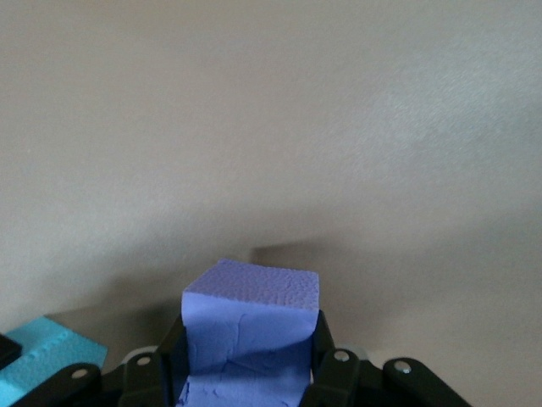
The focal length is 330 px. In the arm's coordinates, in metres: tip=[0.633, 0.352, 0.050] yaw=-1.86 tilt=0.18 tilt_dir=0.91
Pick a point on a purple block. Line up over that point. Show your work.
Purple block: at (247, 326)
Spot straight below the gripper: (251, 324)
Offset right in the picture ~ 0.008 m
Offset up in the picture ~ 0.015 m
Picture right, in the arm's axes = (cos(yaw), sin(yaw)) = (cos(-1.86), sin(-1.86)) = (-0.285, -0.958)
Picture up, in the arm's axes = (-sin(yaw), cos(yaw)) = (0.958, -0.285)
Move = offset right * picture right + offset up * picture up = 0.008 * (-0.285, -0.958) + 0.015 * (0.958, -0.285) = (0.012, -0.012) m
Goal = tip + move = (0.633, 0.352) + (0.012, -0.012) = (0.645, 0.340) m
Distance to move = sqrt(0.012**2 + (-0.012)**2) = 0.017 m
Lined up already (within 0.02 m)? 0.017 < 0.02, so yes
